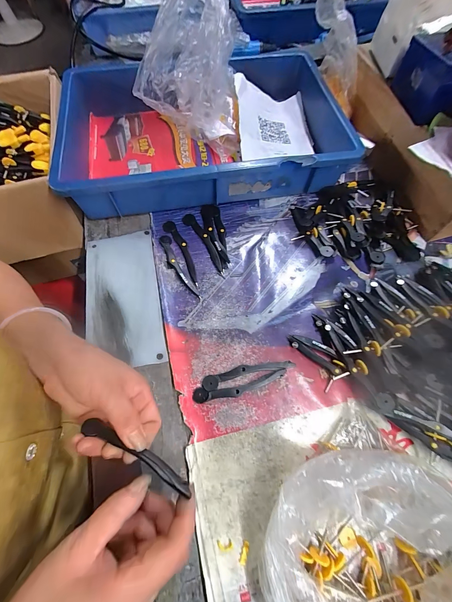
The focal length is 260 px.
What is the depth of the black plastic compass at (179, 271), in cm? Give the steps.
Endpoints: (164, 235), (198, 299)
Real size ≈ 10.4 cm
Apparent size = √((198 - 164)² + (299 - 235)²) = 72 px
Depth = focal length · real size / apparent size = 260 · 10.4 / 72 = 37.6 cm
